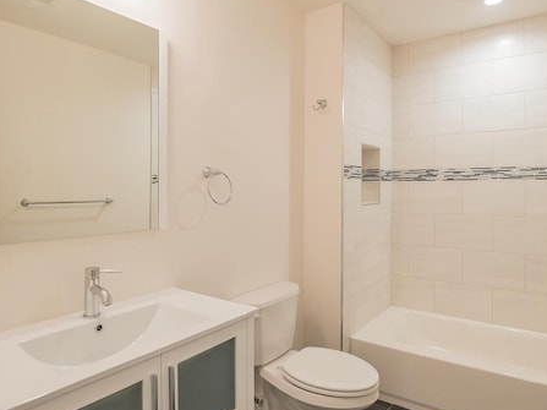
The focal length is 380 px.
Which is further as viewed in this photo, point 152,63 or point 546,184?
point 546,184

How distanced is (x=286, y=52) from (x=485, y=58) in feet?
4.75

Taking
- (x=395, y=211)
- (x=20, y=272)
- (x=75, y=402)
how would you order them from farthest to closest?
(x=395, y=211)
(x=20, y=272)
(x=75, y=402)

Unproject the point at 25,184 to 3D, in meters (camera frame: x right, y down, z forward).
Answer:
(-0.80, -0.07, 1.31)

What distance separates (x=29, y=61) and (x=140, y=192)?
22.7 inches

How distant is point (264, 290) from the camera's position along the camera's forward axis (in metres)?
2.12

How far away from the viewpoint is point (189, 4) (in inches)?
70.1

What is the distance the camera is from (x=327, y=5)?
2375 mm

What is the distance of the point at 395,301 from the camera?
3030 mm

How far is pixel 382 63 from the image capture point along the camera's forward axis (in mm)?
2828

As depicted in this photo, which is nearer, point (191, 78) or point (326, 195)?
point (191, 78)

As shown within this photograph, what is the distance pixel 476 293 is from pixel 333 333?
1.13 m

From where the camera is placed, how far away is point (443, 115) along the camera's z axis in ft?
9.02

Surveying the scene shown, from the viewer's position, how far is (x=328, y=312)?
244 cm

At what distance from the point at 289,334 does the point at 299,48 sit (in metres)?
1.78

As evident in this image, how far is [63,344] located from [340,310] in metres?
1.56

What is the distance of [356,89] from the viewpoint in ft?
8.14

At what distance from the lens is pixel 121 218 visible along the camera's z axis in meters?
1.55

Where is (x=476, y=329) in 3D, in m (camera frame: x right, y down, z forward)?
(1.44, 0.88, 2.59)

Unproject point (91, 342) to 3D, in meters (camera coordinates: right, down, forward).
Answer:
(-0.61, 0.46, 1.36)

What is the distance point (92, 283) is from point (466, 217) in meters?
2.43

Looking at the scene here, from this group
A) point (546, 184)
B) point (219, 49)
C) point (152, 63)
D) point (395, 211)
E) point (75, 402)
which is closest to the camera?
point (75, 402)

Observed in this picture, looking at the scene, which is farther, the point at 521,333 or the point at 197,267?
the point at 521,333
